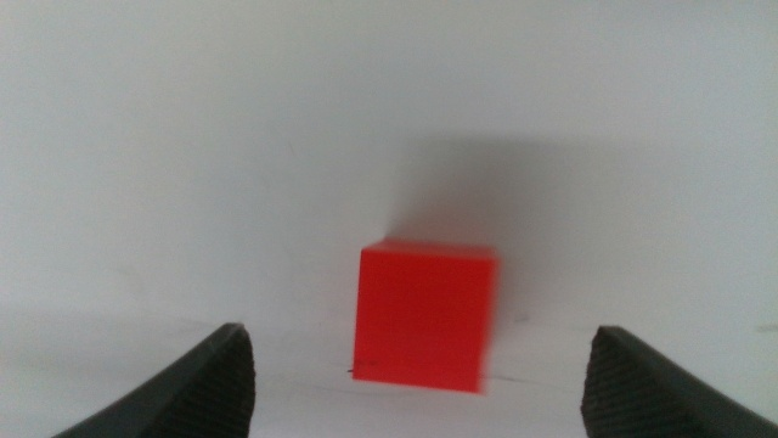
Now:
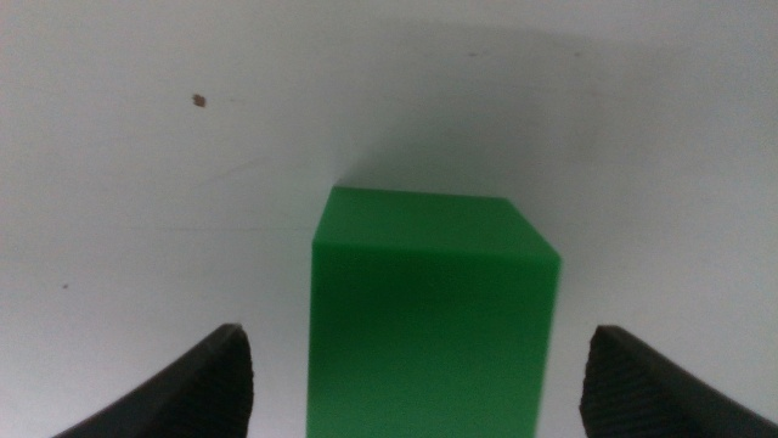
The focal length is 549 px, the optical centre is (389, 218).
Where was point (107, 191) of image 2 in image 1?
hidden
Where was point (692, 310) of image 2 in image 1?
out of view
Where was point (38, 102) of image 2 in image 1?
[667, 344]
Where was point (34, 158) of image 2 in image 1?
hidden
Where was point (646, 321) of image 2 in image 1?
out of view
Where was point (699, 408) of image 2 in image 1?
on the gripper
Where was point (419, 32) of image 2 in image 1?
out of view
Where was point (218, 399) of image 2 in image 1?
on the gripper
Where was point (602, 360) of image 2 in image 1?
on the gripper
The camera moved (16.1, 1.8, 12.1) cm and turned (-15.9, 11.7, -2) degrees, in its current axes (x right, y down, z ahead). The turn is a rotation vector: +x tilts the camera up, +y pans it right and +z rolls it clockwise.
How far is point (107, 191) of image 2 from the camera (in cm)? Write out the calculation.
Same point in image 1: hidden, so can't triangulate
Depth ≈ 15.3 cm
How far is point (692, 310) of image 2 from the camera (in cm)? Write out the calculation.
Same point in image 1: out of view, so can't triangulate
Depth ≈ 16.9 cm
